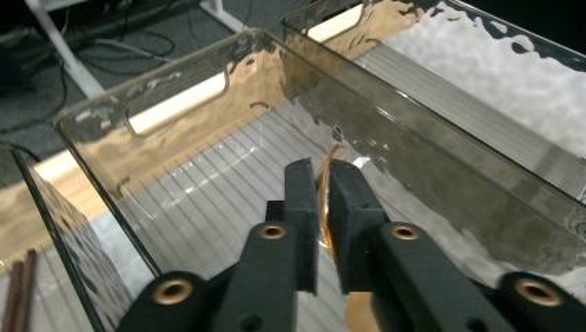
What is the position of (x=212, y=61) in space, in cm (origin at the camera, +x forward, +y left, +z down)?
(22.2, 5.9, -7.7)

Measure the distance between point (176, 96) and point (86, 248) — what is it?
0.116m

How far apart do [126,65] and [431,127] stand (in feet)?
4.647

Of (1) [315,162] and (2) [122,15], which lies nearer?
(1) [315,162]

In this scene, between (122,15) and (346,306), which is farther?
(122,15)

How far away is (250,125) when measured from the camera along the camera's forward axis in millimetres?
271

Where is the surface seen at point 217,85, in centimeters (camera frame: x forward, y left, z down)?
(24.0, 5.9, -6.4)

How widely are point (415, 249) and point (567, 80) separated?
28.6 centimetres

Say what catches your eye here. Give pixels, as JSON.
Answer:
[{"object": "thin brown wooden utensil", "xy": [335, 154]}]

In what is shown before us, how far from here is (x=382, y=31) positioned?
0.348 m

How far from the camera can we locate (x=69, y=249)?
135mm

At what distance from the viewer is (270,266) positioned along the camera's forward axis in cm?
6.0

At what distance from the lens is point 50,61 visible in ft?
4.399

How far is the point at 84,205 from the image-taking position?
0.710 feet

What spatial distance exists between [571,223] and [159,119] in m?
0.257

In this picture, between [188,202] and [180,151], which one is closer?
[188,202]

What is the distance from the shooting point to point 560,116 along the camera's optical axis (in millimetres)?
264

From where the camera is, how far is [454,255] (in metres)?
0.209
